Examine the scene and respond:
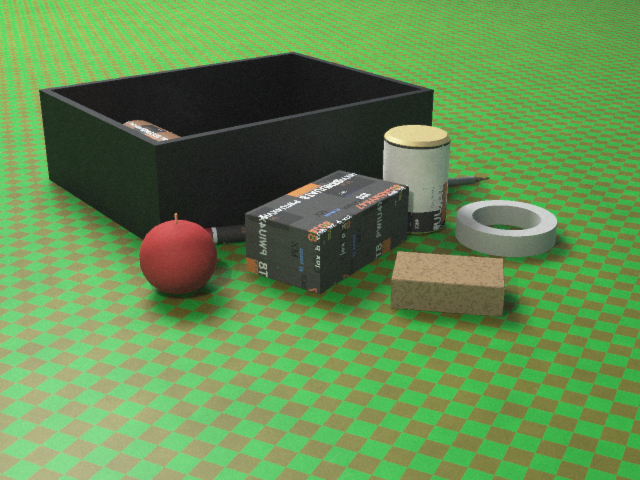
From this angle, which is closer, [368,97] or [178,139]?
[178,139]

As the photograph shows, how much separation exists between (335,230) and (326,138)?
221mm

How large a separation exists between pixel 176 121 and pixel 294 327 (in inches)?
21.45

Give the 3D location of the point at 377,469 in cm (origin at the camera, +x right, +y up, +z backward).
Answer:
(4.0, -16.1, -65.1)

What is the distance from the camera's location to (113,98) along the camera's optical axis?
122.6 centimetres

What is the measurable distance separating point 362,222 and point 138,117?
453mm

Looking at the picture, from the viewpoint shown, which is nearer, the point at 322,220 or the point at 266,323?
the point at 266,323

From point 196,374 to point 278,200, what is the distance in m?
0.255

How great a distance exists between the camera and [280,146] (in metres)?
1.054

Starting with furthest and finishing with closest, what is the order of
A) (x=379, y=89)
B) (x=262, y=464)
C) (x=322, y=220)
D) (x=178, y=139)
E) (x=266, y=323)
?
(x=379, y=89) > (x=178, y=139) > (x=322, y=220) > (x=266, y=323) > (x=262, y=464)

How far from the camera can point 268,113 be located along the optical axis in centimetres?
139.2

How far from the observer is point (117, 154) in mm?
1030

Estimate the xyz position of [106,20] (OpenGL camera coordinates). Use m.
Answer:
(-0.539, 0.555, -2.340)

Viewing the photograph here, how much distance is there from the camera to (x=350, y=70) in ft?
4.219

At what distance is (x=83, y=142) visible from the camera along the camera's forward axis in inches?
43.19

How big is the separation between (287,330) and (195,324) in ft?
0.280

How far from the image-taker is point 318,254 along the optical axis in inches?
35.06

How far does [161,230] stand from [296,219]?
13.2 cm

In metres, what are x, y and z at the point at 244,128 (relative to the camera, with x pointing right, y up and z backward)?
(-0.083, 0.122, -1.015)

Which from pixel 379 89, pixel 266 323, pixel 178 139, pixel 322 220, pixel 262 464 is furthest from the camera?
pixel 379 89

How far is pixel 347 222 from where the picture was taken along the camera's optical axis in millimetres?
918

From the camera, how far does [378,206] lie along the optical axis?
3.157 feet

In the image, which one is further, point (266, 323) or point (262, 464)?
point (266, 323)
